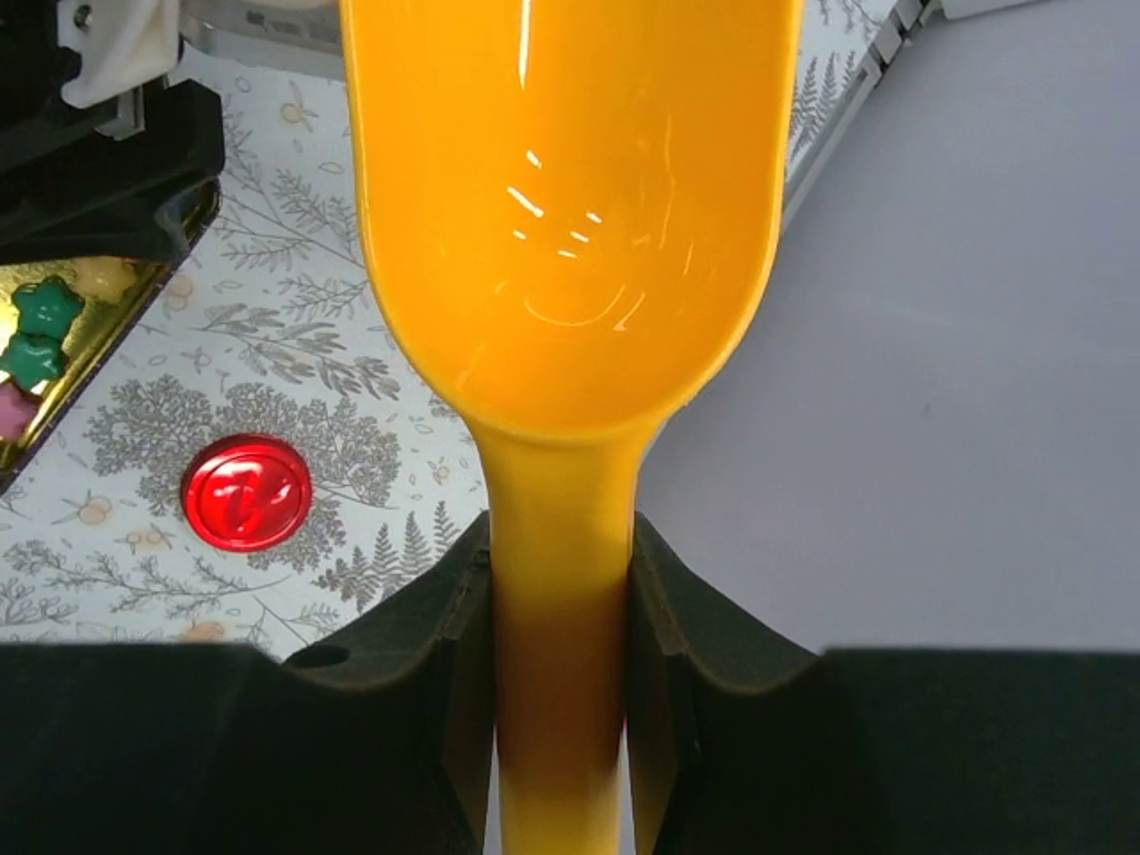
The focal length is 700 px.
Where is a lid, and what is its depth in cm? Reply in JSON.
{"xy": [246, 488], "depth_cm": 36.2}
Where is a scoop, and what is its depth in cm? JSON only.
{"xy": [572, 161], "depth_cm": 10.2}
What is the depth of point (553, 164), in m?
0.102
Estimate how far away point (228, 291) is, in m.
0.340
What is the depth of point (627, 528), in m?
0.108
